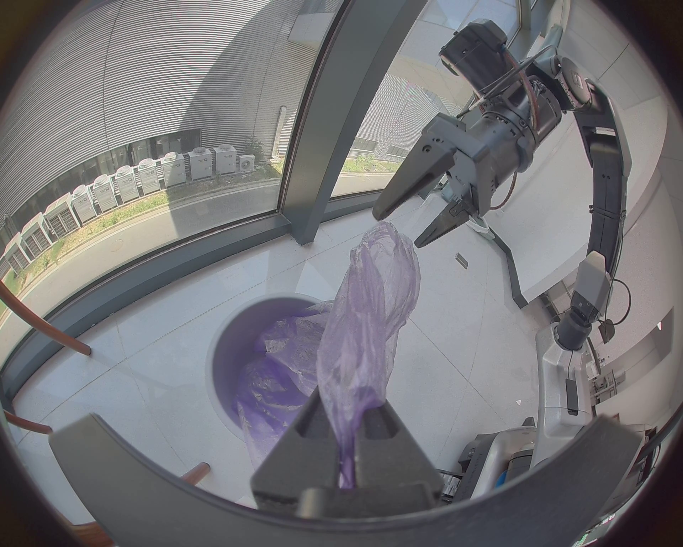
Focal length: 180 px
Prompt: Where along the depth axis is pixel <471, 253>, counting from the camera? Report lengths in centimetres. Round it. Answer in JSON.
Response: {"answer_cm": 135}

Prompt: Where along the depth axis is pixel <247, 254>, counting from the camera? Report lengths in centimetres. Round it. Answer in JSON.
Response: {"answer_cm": 57}

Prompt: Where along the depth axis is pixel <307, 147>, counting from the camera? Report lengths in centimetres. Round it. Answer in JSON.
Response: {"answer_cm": 46}

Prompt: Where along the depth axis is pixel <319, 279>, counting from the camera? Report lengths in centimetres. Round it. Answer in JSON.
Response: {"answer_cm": 62}

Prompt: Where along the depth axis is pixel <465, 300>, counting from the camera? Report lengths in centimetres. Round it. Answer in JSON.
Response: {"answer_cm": 91}

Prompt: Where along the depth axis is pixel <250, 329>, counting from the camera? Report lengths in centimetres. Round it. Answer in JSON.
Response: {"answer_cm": 28}

